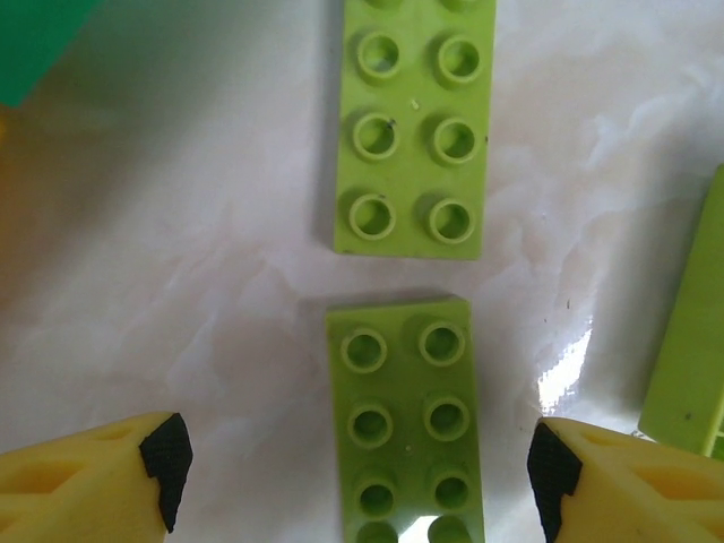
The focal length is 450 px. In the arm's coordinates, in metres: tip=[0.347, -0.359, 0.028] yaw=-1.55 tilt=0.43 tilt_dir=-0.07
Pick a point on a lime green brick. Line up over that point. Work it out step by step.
Lime green brick: at (419, 57)
Where the gripper would land: (358, 435)
Gap right in the picture: about 0.012 m
Gap up in the picture: about 0.080 m
Picture right, in the arm's axes = (cos(yaw), sin(yaw)) = (cos(-1.55), sin(-1.55)) = (0.021, -1.000)
Picture up, in the arm's axes = (-sin(yaw), cos(yaw)) = (1.000, 0.021)
Move = gap right * picture right + gap up * picture up = 0.012 * (0.021, -1.000) + 0.080 * (1.000, 0.021) = (0.080, -0.010) m
New position = tip + move = (0.347, -0.359) + (0.080, -0.010) = (0.427, -0.369) m
Distance to move = sqrt(0.080^2 + (-0.010)^2) = 0.081 m
Lined up to begin with (within 0.02 m)? 0.081 >= 0.02, so no
